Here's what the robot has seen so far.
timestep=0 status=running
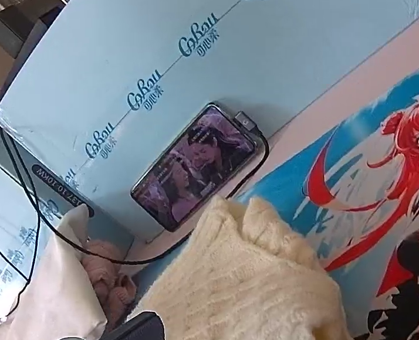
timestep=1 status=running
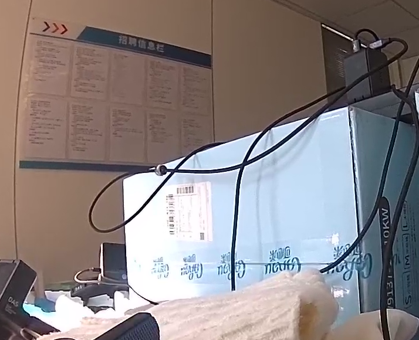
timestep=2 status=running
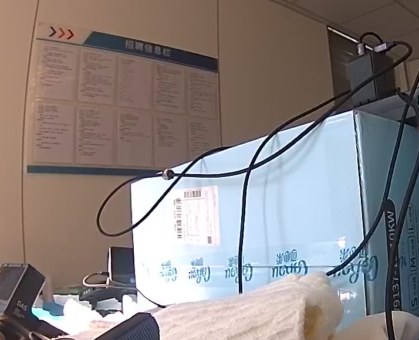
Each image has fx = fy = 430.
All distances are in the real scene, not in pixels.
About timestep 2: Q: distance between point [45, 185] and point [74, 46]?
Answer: The real-world distance between point [45, 185] and point [74, 46] is approximately 74.5 cm.
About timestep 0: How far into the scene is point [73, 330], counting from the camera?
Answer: Point [73, 330] is at a depth of 43.8 cm.
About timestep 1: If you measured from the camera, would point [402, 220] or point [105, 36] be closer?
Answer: In the depth comparison of point [402, 220] and point [105, 36], the closer one is point [402, 220].
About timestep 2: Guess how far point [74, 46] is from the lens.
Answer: Point [74, 46] lies at roughly 219.8 cm from the camera.
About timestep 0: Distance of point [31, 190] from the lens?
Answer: Along the camera's viewing axis, point [31, 190] is 59.8 cm out.
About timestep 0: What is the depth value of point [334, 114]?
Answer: Seen from the camera, point [334, 114] lies at a depth of 40.8 cm.
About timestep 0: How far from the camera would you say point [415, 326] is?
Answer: Relative to the camera, point [415, 326] sits at a depth of 17.5 cm.
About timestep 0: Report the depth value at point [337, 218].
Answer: Point [337, 218] lies at roughly 28.7 cm from the camera.
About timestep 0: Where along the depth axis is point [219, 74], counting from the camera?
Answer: The depth of point [219, 74] is 47.3 cm.
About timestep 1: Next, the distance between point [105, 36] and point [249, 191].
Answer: In the real scene, point [105, 36] and point [249, 191] are separated by 209.3 cm, point to point.
